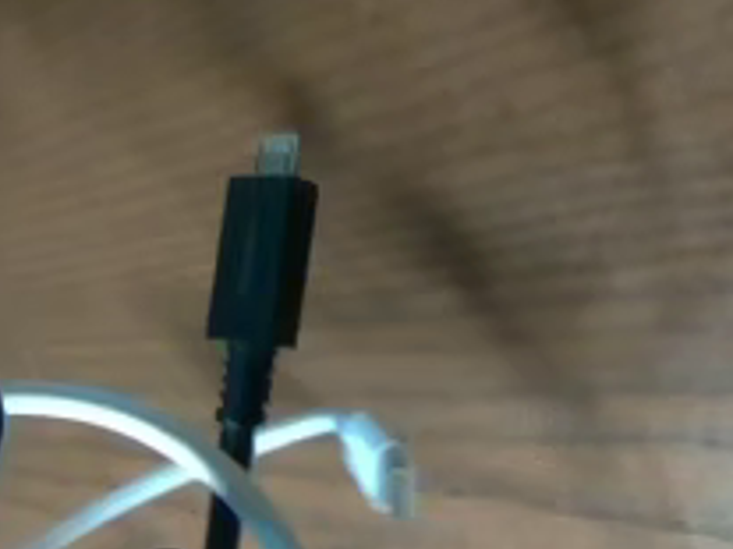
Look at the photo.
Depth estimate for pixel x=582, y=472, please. Roughly 19.2 cm.
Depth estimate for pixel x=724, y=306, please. Roughly 16.4 cm.
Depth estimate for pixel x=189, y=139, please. Roughly 24.7 cm.
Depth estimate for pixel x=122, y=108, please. Roughly 26.1 cm.
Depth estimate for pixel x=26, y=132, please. Roughly 29.2 cm.
